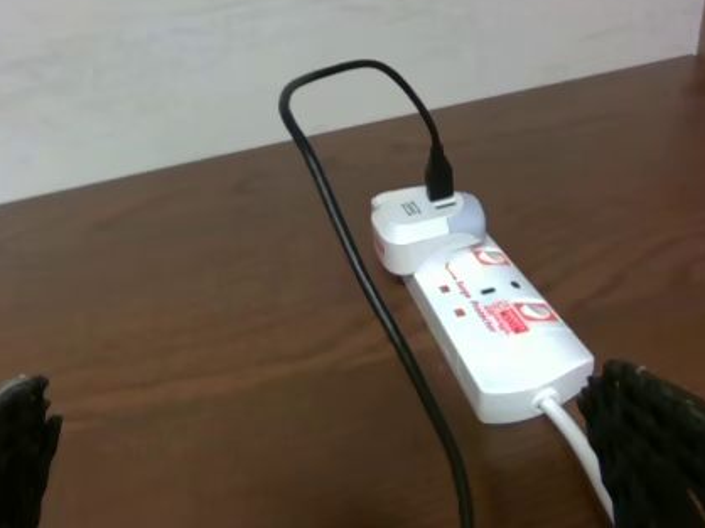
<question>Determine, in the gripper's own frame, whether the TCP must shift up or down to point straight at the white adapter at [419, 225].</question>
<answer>Go down.</answer>
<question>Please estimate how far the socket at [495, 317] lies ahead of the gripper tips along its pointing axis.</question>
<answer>Looks like 17.9 cm.</answer>
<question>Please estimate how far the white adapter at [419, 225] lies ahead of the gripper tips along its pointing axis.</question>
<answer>Looks like 23.3 cm.</answer>
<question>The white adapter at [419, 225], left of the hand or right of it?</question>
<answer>For the white adapter at [419, 225], it's right.</answer>
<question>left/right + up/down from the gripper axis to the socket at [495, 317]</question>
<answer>Go 10.3 cm right and 10.0 cm down.</answer>
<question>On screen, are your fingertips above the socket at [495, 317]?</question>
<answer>No.</answer>
